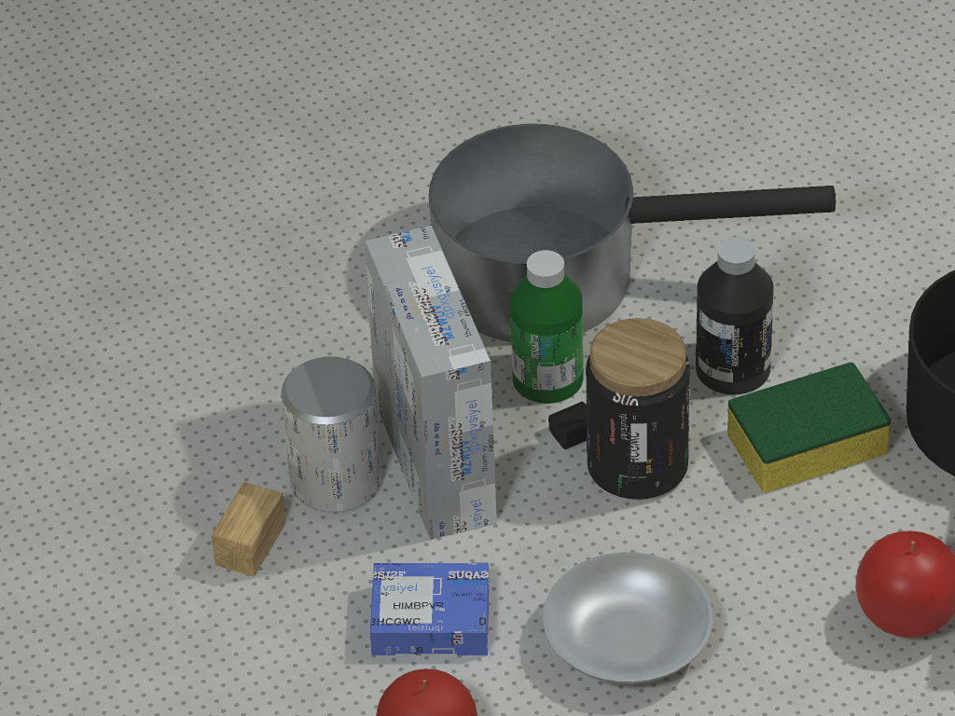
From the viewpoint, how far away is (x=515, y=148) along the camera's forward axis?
3.199 meters

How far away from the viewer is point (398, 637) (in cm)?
288.8

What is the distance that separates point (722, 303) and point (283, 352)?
37.7cm

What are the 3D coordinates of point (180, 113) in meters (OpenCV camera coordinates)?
(-0.264, -0.217, 3.349)

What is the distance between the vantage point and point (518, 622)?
292.4 centimetres

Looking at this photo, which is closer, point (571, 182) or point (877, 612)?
point (877, 612)

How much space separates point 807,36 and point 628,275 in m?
0.362

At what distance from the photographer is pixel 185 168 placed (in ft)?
10.821

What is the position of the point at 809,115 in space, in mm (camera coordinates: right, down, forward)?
(292, -214, 3323)

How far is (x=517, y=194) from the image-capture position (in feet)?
10.613

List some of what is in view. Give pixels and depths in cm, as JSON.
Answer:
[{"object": "bowl", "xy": [628, 617], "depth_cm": 291.9}, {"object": "plug", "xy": [569, 425], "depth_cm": 303.9}]

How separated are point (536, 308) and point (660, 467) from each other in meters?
0.164

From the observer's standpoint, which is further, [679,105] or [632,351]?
[679,105]

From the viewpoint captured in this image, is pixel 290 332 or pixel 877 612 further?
pixel 290 332

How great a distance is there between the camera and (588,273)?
10.153 feet

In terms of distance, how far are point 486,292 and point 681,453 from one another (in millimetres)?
231

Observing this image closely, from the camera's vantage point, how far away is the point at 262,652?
291.1 cm

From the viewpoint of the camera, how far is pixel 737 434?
3.029m
